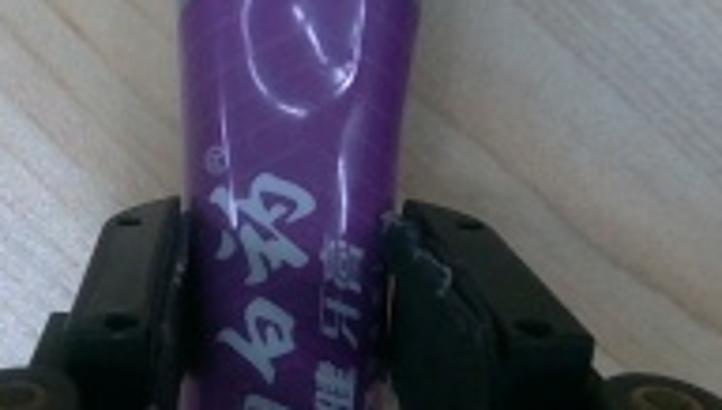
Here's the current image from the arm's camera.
The camera is separated from the spot at (633, 400) by 7.4 cm.
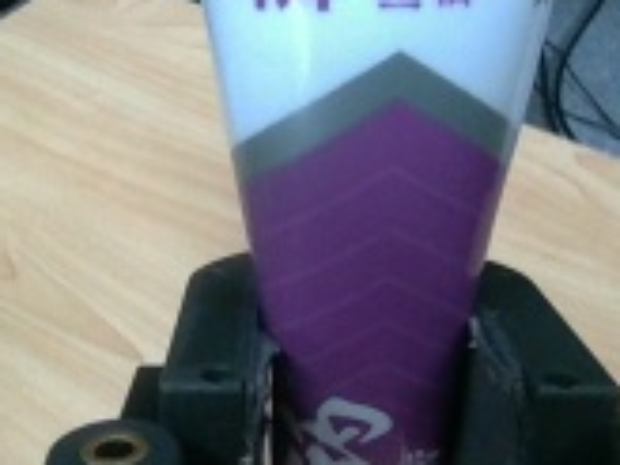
The camera is separated from the spot at (455, 58) by 7.1 cm.
